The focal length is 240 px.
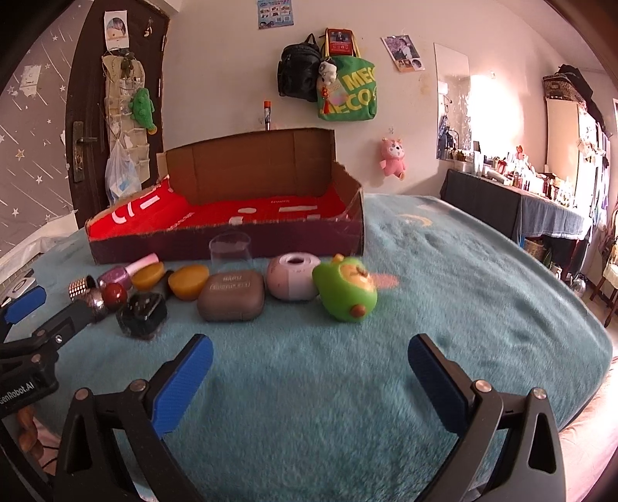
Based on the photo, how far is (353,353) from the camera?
0.423 ft

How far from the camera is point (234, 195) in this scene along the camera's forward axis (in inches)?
17.58

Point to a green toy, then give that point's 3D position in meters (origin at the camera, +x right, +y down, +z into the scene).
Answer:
(345, 293), at (0.022, 0.015, 0.141)

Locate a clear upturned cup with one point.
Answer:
(231, 251)

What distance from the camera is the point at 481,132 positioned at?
1128 millimetres

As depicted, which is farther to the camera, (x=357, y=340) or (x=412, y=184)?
(x=412, y=184)

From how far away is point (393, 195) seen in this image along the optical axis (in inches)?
19.83

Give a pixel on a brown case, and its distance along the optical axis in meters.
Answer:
(231,295), 0.154 meters

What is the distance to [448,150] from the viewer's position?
1.218 m

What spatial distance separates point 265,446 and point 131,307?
13.3 cm

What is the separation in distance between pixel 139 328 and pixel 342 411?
0.139 m

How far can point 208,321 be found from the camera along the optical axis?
15.4 cm

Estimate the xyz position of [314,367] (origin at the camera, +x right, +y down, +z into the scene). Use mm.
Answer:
(3, 54, 122)

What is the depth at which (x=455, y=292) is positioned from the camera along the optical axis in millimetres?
175

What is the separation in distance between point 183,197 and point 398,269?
445 millimetres

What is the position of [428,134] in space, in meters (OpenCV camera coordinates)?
(0.738, -0.835, 1.170)

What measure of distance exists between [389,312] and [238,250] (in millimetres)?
127

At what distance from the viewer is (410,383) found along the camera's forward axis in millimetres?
106

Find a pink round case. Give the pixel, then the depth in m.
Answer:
(292, 281), 0.166 m

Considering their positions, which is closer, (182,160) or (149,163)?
(182,160)
